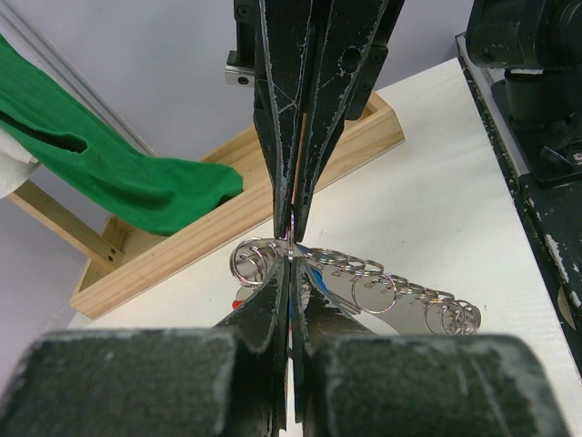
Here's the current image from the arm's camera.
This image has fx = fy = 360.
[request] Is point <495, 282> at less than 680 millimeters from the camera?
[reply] Yep.
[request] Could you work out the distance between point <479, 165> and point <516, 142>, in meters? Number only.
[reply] 0.041
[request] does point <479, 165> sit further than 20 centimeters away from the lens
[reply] Yep.
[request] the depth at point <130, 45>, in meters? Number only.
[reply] 0.697
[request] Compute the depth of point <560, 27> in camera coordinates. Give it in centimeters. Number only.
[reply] 26.8
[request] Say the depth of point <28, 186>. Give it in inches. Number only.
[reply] 21.4
